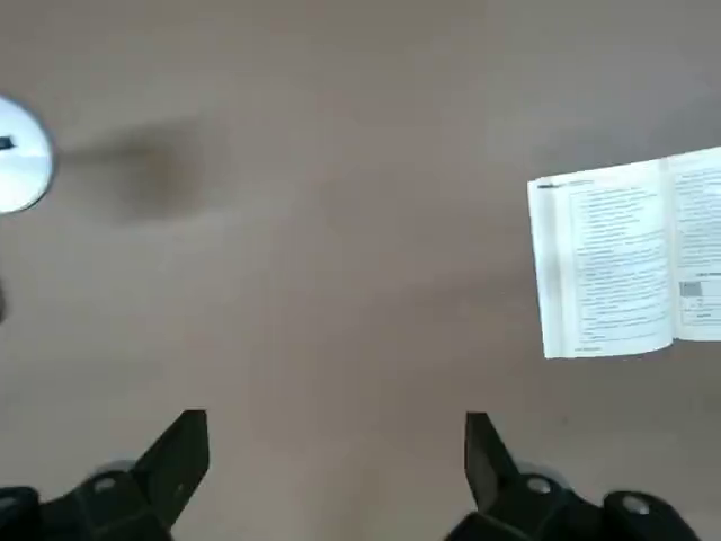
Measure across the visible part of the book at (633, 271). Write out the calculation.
Actual span: about 23.7 cm
Opposite edges: (623, 164), (642, 351)
Span in the image = sqrt((642 - 623)^2 + (351 - 164)^2) = 188 px
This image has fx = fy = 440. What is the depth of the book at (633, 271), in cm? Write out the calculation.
Distance = focal length * actual span / span in the image = 440 * 23.7 / 188 = 55.5 cm
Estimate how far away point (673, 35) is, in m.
0.527
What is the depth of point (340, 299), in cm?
57.5
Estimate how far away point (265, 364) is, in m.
0.588
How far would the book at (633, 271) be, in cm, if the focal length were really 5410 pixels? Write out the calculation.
Distance = focal length * actual span / span in the image = 5410 * 23.7 / 188 = 682.0 cm
